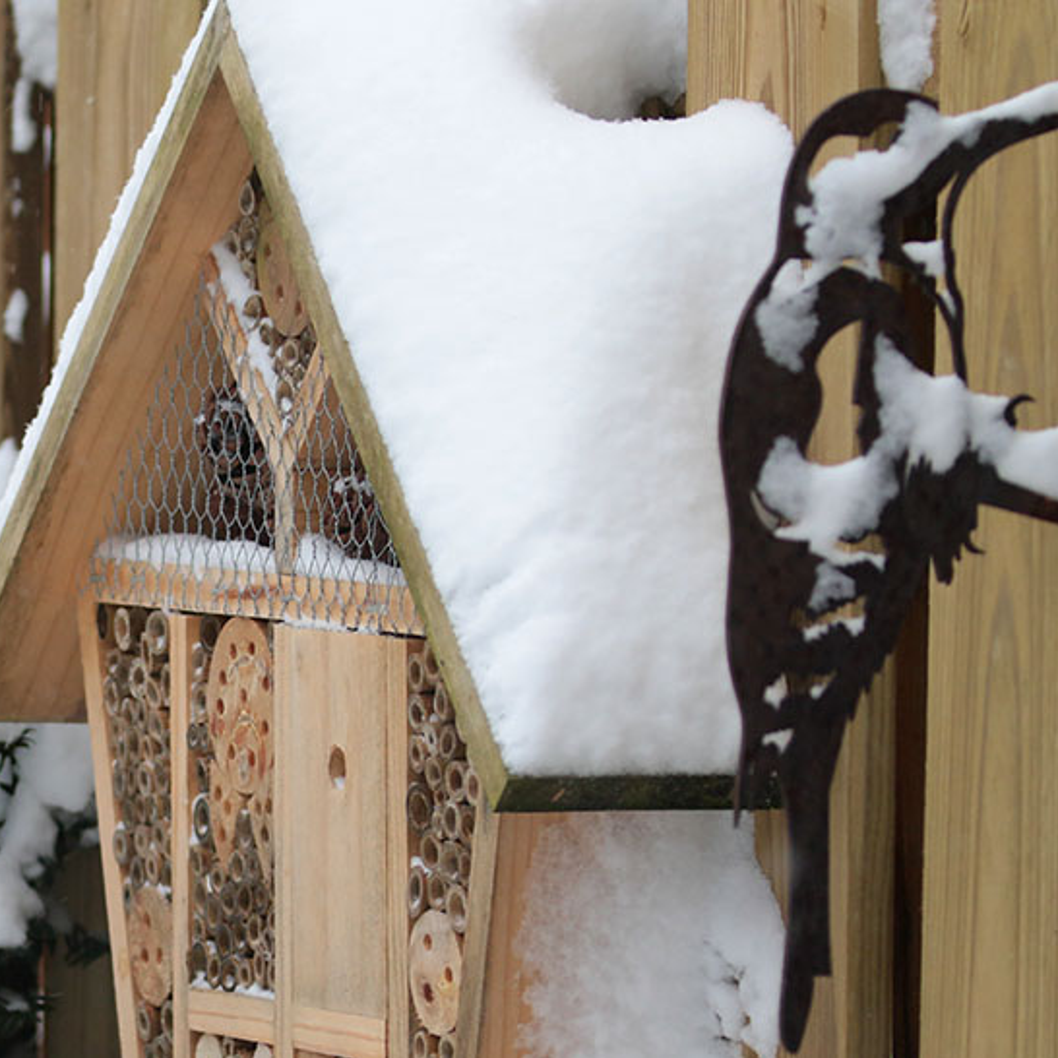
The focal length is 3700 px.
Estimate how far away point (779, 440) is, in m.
1.245
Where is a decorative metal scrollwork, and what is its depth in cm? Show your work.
Location: (900, 473)
Opposite edges: (789, 1045), (921, 103)
Size in pixels = √((921 - 789)² + (1045 - 103)²) = 951 px
True size ≈ 32.0 cm
Depth = focal length × true size / size in pixels = 3700 × 32.0 / 951 = 124.5 cm
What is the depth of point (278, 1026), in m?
1.554
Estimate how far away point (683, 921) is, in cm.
146.5
